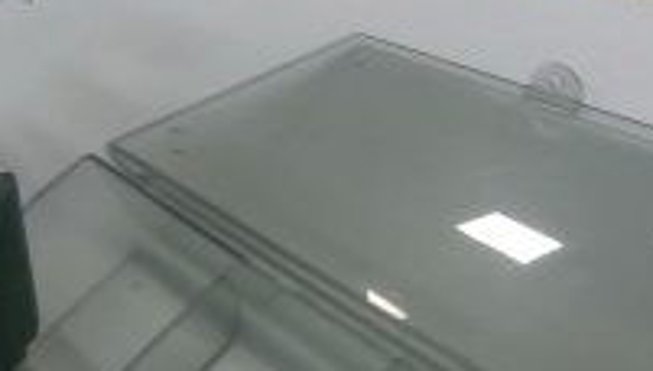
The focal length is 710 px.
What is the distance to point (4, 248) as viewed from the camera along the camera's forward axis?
0.266ft

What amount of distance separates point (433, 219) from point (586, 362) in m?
0.067

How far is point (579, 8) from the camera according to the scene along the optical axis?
28.8 cm

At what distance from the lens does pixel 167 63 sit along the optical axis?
334 mm

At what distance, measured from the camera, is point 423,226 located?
0.232 meters

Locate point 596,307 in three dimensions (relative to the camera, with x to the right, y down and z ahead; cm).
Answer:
(7.5, 3.4, 19.7)

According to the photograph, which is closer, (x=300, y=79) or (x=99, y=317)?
(x=99, y=317)

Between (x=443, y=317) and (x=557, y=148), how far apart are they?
7.5 cm

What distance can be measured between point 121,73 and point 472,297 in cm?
21.0

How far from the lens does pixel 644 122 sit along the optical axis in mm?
239

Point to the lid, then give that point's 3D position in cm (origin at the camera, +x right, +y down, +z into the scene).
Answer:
(446, 216), at (3.9, 1.0, 23.2)

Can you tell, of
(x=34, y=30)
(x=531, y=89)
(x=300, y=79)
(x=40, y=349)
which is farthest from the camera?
(x=34, y=30)

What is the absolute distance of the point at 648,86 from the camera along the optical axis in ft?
0.819

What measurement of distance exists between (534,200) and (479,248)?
2.6cm

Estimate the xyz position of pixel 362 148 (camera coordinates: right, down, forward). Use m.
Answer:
(0.013, -0.014, 0.264)

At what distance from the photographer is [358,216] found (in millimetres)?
241

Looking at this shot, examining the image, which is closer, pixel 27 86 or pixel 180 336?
pixel 180 336

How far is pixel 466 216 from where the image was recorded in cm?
23.0
